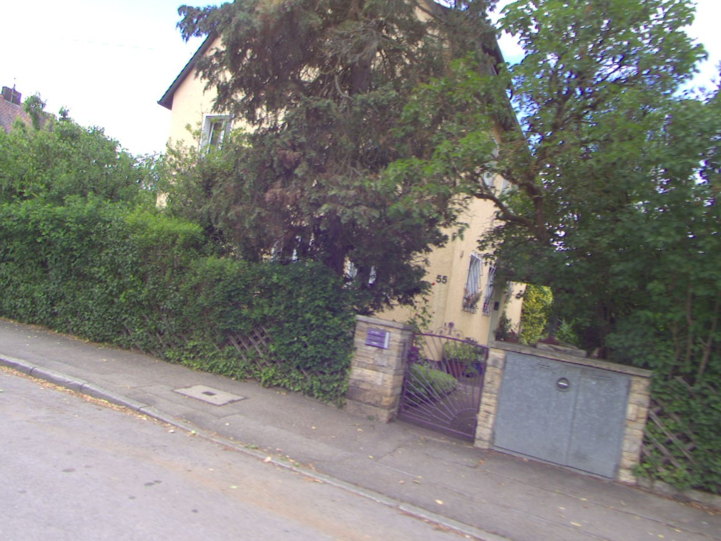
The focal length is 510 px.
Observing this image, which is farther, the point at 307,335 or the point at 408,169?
the point at 307,335

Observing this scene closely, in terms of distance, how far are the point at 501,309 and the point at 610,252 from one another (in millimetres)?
10643

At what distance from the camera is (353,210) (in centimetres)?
581

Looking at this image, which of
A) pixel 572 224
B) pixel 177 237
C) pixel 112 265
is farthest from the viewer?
pixel 112 265

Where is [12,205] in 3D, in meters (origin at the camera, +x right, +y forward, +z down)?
(-6.19, 8.81, -1.12)

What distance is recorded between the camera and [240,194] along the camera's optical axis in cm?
698

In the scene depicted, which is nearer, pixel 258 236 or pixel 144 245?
pixel 258 236

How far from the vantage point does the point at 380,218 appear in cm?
592

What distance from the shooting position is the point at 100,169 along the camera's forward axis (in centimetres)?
879

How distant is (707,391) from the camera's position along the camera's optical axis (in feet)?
16.1

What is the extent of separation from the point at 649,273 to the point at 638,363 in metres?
0.95

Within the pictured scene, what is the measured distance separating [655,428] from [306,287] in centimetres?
415

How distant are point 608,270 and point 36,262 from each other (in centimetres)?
919

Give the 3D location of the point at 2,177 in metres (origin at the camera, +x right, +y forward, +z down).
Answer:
(-7.21, 10.01, -1.79)

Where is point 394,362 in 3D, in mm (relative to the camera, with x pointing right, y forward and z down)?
(414, 6228, 1089)

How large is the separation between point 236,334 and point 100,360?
203 centimetres

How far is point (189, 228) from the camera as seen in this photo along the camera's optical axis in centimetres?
762

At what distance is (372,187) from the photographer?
5.76 meters

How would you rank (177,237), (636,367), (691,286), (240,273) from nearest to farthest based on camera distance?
(691,286) → (636,367) → (240,273) → (177,237)

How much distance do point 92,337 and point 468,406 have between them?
6392 millimetres

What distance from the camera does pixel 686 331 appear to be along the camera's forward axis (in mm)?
5352

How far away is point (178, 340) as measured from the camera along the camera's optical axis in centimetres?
763

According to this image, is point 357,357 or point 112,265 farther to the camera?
point 112,265
